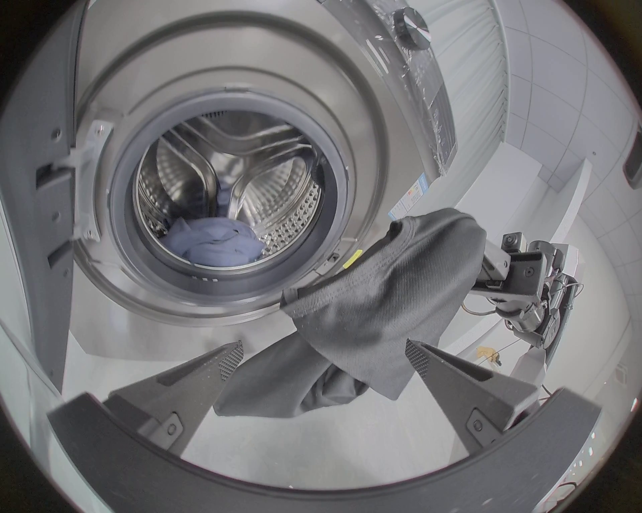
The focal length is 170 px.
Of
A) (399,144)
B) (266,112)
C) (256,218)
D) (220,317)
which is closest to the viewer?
(266,112)

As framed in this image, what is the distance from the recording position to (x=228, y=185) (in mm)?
409

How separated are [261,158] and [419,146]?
0.369 meters

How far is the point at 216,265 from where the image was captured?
0.321 meters

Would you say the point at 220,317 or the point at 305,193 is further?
the point at 305,193

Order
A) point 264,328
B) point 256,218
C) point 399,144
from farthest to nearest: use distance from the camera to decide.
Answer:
point 256,218, point 264,328, point 399,144

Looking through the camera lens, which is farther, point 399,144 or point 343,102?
point 399,144

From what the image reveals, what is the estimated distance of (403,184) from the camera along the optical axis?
28.8 cm

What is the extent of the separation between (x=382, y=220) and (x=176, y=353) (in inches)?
22.86

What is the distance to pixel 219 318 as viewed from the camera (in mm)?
306

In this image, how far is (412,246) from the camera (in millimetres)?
132

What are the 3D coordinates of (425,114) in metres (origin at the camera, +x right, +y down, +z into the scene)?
(0.155, -0.210, 0.185)

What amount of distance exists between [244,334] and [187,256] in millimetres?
239

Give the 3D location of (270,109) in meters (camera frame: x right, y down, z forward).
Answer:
(-0.047, -0.138, 0.128)

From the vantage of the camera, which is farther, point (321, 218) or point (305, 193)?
point (305, 193)

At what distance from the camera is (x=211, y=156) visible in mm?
343

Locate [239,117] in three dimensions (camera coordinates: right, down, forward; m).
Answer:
(-0.187, -0.325, 0.313)

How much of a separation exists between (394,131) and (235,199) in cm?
42.4

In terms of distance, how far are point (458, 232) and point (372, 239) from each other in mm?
239

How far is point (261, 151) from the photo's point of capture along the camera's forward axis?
393 millimetres

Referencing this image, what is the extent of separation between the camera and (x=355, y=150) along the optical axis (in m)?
0.210

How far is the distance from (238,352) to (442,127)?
0.408 meters

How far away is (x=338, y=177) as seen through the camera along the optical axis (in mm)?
222
